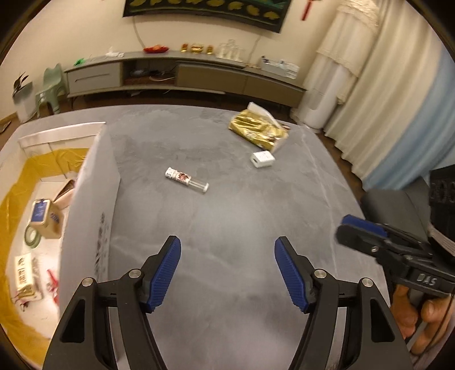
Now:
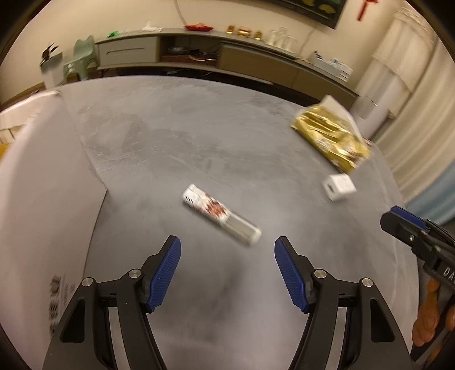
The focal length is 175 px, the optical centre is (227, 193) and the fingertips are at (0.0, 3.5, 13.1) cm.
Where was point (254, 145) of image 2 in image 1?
[202, 143]
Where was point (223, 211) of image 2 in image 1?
[187, 177]
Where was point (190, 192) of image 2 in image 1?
[169, 170]
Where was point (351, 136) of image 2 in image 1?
[270, 126]
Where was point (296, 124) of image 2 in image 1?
[231, 126]
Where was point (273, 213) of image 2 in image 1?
[216, 177]
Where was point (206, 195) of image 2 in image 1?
[177, 171]
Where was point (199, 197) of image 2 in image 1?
[174, 172]
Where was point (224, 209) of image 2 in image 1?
[187, 176]
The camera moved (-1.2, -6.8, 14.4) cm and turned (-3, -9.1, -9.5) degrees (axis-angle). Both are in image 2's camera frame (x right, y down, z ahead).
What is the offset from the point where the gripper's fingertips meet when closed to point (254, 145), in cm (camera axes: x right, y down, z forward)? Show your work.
Same point in image 1: (202, 143)
Lens distortion: too large to triangulate
Depth: about 23.3 cm
Right of the camera: about 3.7 cm
Down from the camera: about -6.5 cm
From the fingertips = (right, down, depth) - fingertips = (3.7, -6.5, 23.3) - (0.0, 3.5, 13.1) = (3.7, -10.0, 10.2) cm
Would closing now pinch that exact spot? no
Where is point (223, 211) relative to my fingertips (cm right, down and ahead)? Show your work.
Same point in image 1: (187, 177)
Lens distortion: small
With the camera's turn undone = (187, 177) rotated by (3, 9.1, 9.5) degrees = (219, 164)
Shift in y = 164 - 211 = -47 px
Pixels from centre = 164 - 193 = -29 px
Depth = (focal length * move down - pixels from centre * move ahead) / shift = (175 * (-6.8) - (-29) * 14.4) / (-47) = (-1190 - (-417.6)) / (-47) = -772.4 / (-47) = 16.4 cm
Right of the camera = (x - centre x) * depth / focal length = (223 - 227) * 16.4 / 175 = -0.4 cm
Down from the camera = (y - centre y) * depth / focal length = (211 - 193) * 16.4 / 175 = 1.7 cm
From the fingertips = (right, down, depth) - fingertips = (-0.4, 1.7, 16.4) - (0.0, 3.5, 13.1) = (-0.4, -1.8, 3.3) cm
Would closing now pinch that exact spot? no
